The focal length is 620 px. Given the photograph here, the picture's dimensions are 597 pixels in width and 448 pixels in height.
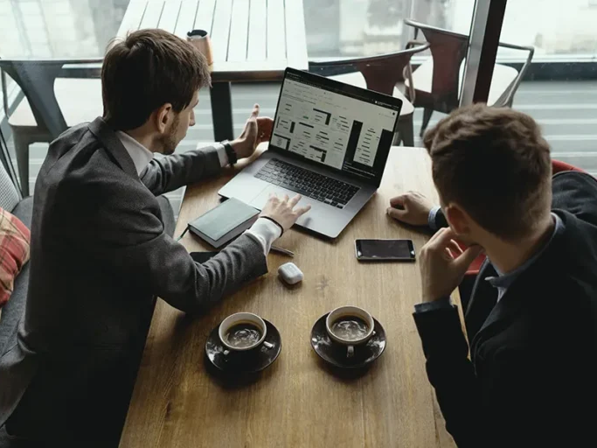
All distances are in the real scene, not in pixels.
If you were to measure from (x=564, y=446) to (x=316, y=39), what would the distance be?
1.86 m

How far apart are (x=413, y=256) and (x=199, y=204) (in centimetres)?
63

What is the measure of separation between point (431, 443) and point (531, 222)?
450 mm

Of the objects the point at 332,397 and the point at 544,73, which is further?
the point at 544,73

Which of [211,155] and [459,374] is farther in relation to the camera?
[211,155]

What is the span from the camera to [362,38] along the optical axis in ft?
8.27

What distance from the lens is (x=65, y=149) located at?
1.39 meters

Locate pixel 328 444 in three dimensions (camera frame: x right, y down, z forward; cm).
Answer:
(6, 41, 116)

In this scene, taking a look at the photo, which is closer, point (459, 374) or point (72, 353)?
point (459, 374)

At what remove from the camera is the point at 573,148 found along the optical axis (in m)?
2.92

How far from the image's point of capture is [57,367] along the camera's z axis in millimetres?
1469

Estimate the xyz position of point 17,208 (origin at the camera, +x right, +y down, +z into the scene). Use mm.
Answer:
(-1061, -58, 2320)

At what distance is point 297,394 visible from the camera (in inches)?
49.0

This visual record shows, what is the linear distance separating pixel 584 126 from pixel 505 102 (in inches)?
25.2

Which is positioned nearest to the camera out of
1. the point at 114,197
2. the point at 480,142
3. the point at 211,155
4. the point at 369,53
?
the point at 480,142

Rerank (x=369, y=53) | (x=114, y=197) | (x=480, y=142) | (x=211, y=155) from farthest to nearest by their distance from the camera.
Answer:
(x=369, y=53)
(x=211, y=155)
(x=114, y=197)
(x=480, y=142)

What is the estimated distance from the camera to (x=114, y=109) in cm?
139

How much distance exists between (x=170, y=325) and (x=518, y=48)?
71.0 inches

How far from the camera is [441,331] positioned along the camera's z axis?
1225mm

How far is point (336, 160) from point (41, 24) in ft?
5.11

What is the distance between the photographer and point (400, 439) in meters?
1.16

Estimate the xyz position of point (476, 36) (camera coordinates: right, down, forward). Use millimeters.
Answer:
(638, -671, 2206)

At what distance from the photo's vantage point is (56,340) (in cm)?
144
